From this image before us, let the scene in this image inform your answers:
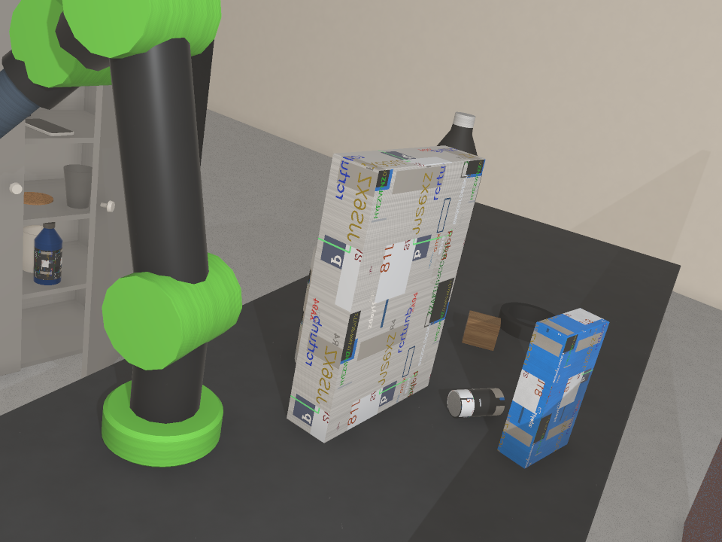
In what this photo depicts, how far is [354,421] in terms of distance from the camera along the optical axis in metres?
0.78

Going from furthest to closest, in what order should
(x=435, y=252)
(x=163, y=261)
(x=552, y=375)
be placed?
(x=435, y=252) > (x=552, y=375) > (x=163, y=261)

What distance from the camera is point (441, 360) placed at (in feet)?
3.20

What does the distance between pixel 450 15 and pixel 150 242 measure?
3.97 m

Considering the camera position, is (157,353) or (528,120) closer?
(157,353)

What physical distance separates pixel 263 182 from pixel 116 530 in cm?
358.1

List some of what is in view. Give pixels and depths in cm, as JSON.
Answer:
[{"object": "block", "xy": [481, 330], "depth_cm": 103.0}, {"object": "box", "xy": [552, 385], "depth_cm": 73.6}]

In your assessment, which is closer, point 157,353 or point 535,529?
point 157,353

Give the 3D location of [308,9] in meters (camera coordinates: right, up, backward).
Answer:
(-0.364, 1.822, -4.945)

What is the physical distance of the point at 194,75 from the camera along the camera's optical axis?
2693 millimetres

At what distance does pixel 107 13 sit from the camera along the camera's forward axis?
0.55 meters

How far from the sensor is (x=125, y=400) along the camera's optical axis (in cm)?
69.1

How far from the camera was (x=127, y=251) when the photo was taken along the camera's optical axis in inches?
76.01

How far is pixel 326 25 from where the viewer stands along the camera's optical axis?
486.0 centimetres

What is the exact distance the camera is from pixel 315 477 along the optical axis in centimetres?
69.2

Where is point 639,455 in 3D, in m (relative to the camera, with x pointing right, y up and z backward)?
(0.819, -0.540, -2.084)

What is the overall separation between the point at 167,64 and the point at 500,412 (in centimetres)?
54.4

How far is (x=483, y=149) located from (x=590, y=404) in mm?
3419
